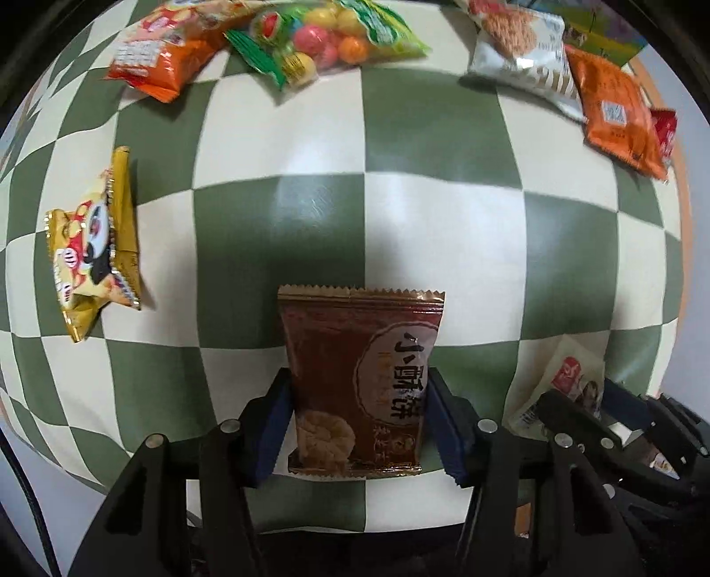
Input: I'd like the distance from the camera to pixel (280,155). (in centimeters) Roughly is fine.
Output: roughly 12 centimeters
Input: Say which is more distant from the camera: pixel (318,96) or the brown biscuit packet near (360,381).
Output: pixel (318,96)
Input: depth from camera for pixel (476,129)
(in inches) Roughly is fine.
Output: roughly 5 inches
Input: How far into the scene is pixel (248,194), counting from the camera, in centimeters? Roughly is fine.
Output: roughly 12 centimeters
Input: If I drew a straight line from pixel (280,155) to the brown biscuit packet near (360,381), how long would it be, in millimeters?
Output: roughly 111 millimeters
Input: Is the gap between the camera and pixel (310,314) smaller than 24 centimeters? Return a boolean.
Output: true
